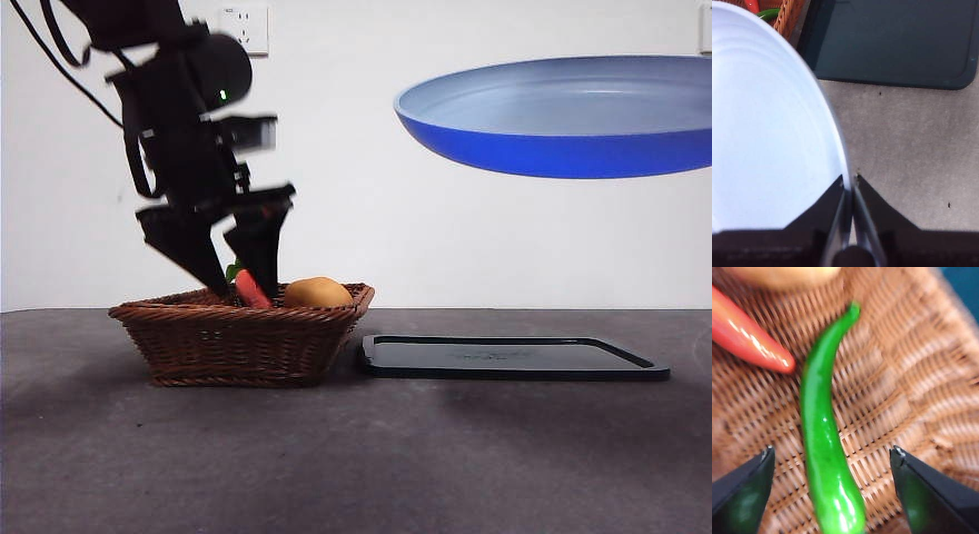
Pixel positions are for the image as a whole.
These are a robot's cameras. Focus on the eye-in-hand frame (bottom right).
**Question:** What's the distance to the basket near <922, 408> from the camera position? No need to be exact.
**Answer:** 20 cm

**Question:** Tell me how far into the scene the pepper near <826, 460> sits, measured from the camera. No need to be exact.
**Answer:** 16 cm

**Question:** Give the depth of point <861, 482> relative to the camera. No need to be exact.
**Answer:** 19 cm

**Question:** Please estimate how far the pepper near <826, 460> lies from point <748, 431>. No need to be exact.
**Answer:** 7 cm

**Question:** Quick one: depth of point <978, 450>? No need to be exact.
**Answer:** 17 cm

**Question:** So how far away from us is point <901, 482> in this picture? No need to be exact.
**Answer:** 12 cm

